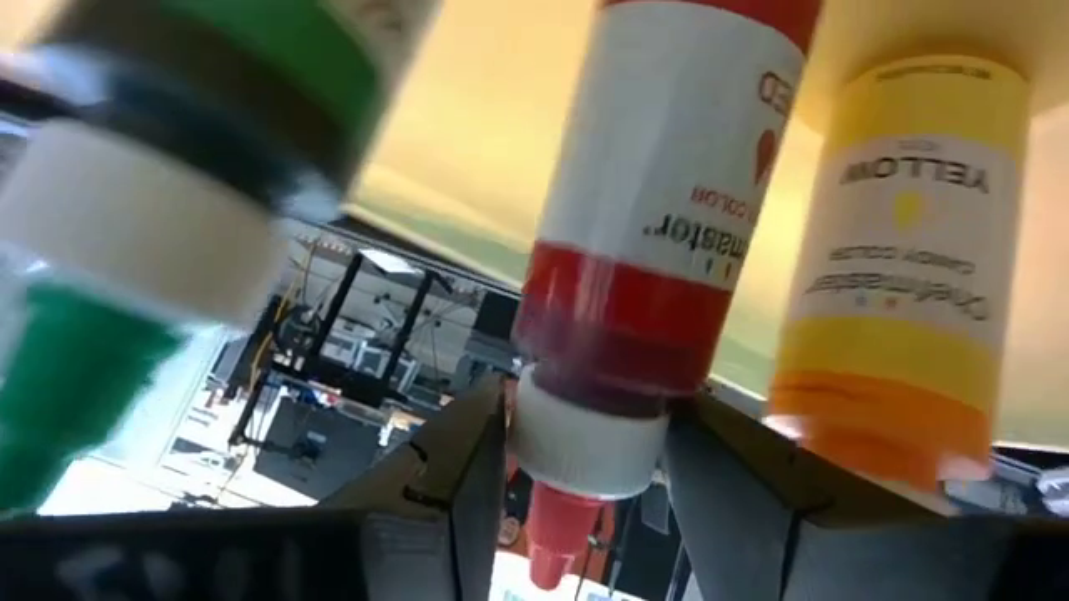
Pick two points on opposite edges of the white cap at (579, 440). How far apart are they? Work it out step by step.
True size: about 2.5 cm
Endpoints: (513, 417), (653, 467)
Size in pixels = sqrt((653 - 513)^2 + (467 - 417)^2) = 149 px
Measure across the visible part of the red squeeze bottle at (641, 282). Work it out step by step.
True size: about 3.3 cm
Endpoints: (533, 251), (727, 308)
Size in pixels = sqrt((727 - 533)^2 + (308 - 251)^2) = 202 px
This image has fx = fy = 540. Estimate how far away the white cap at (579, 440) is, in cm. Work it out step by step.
Depth = focal length * true size / size in pixels = 540 * 2.5 / 149 = 9.1 cm
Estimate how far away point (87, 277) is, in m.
0.05
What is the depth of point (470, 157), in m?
0.21
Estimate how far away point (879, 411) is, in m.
0.08
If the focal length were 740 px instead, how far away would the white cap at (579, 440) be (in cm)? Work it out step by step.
Depth = focal length * true size / size in pixels = 740 * 2.5 / 149 = 12.4 cm
